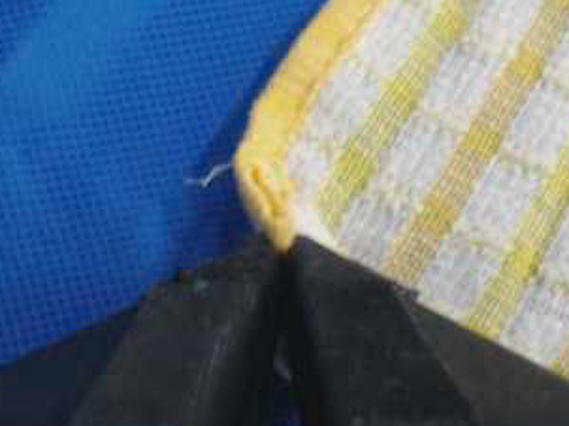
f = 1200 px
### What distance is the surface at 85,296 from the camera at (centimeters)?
16.0 cm

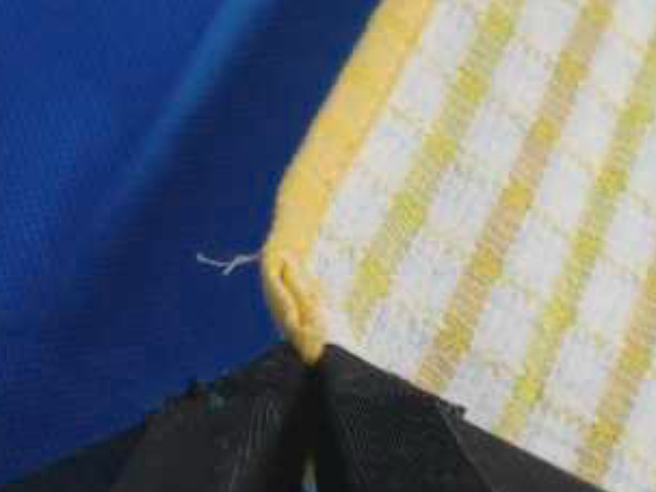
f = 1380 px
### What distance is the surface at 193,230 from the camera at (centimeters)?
22.7 cm

